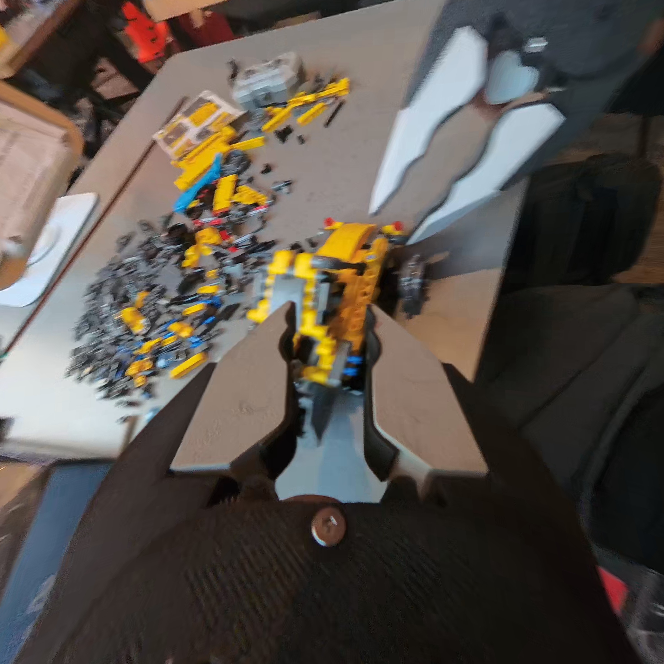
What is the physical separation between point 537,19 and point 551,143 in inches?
2.11

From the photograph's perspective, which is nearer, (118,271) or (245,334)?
(245,334)

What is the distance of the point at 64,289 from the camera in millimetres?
419

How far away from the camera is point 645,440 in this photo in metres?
0.201

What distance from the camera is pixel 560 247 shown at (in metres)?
0.507

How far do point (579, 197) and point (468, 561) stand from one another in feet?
2.032

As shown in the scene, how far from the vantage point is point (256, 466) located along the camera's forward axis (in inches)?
2.61

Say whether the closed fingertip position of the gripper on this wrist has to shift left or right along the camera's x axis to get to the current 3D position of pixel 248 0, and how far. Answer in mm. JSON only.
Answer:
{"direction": "left", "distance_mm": 151}

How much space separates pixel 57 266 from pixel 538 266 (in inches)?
33.07

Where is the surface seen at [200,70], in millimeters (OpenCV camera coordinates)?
(-259, -515, 548)

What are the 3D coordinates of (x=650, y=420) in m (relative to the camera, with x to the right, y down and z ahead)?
(0.235, 0.065, 0.206)

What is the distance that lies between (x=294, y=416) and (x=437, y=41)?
20.1 cm

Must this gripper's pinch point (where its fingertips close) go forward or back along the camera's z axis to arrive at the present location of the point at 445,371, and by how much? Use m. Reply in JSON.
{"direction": "back", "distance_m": 0.062}

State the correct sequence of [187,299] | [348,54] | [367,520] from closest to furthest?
[367,520] → [187,299] → [348,54]

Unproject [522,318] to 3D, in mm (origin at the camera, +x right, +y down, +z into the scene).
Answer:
(209, -15, 307)

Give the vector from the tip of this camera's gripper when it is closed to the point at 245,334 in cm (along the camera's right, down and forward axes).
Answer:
(-8.7, 1.7, 12.8)

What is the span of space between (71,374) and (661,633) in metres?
0.572

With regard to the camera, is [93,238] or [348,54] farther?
[93,238]

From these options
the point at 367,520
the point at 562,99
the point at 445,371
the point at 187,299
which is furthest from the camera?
the point at 187,299

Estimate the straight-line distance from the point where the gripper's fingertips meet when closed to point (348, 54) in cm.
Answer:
45.3

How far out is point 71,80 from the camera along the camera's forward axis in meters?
1.360

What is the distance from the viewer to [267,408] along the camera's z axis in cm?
7.7

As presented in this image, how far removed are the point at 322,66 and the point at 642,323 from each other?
509mm

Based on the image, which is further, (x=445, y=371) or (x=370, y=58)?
(x=370, y=58)

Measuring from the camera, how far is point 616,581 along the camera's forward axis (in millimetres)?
200

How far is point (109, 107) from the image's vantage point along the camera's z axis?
1.872m

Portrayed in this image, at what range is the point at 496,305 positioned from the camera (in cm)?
33.4
